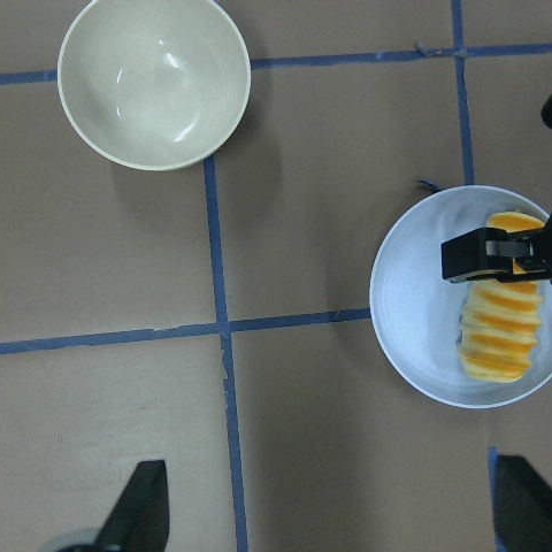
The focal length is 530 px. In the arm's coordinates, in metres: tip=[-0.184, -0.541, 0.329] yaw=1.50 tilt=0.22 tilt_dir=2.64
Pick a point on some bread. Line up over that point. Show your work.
Bread: pixel (501, 321)
Where the gripper would land: (269, 373)
Offset right in the picture ≈ 0.201 m
Offset up in the picture ≈ 0.044 m
Picture right, in the arm's axes = (cos(yaw), sin(yaw)) = (cos(1.50), sin(1.50)) = (0.071, 0.997)
Picture up, in the arm's axes = (-sin(yaw), cos(yaw)) = (-0.997, 0.071)
Move = offset right × picture right + offset up × picture up = 0.201 × (0.071, 0.997) + 0.044 × (-0.997, 0.071) = (-0.030, 0.204) m
Goal = tip + move = (-0.184, -0.541) + (-0.030, 0.204) = (-0.214, -0.337) m
Distance to move = √((-0.030)² + 0.204²) = 0.206 m
Already lined up (within 0.02 m)? 0.206 ≥ 0.02, so no
